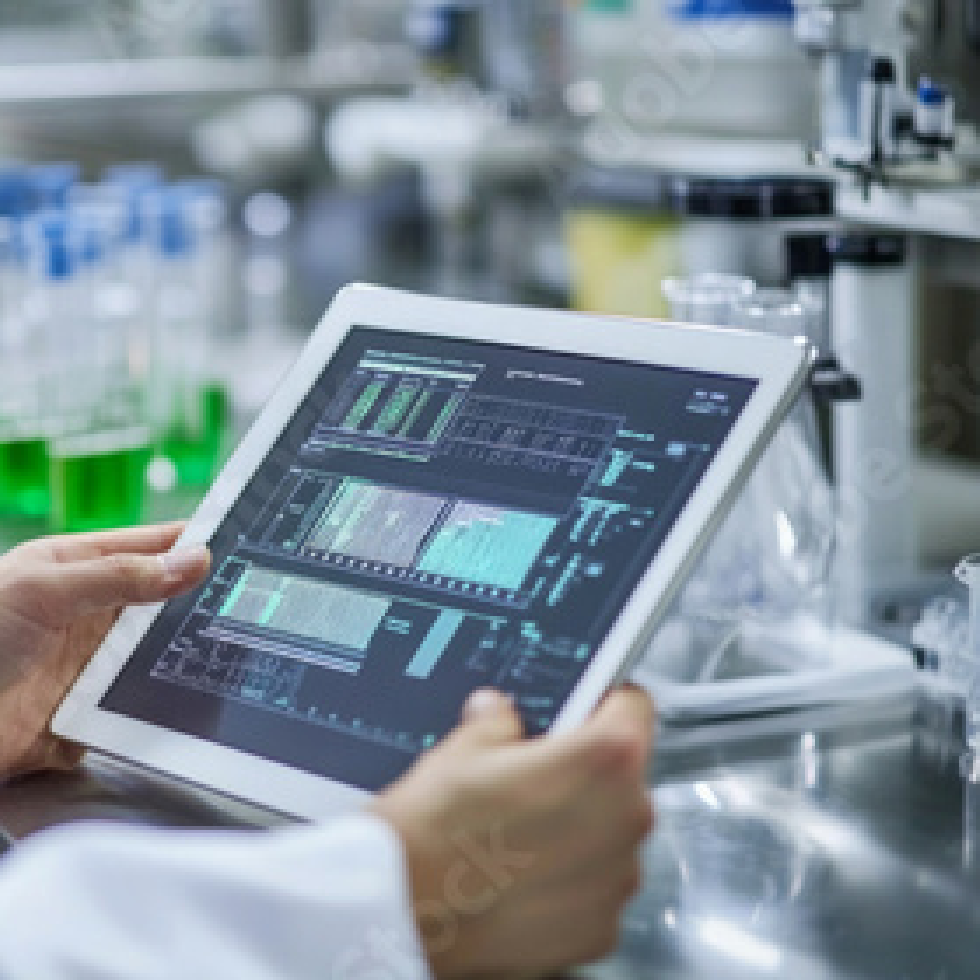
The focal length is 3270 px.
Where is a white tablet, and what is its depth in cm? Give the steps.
Position in the image: (432, 540)
Opposite edges: (103, 750), (775, 337)
Size in the image = √((775 − 103)² + (750 − 337)²) = 789 px
Actual size ≈ 24.3 cm
Depth = focal length × actual size ÷ size in the image = 3270 × 24.3 ÷ 789 = 100.7 cm
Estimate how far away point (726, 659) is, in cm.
118.8
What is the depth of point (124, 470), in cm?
149.2
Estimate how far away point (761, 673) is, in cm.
117.4
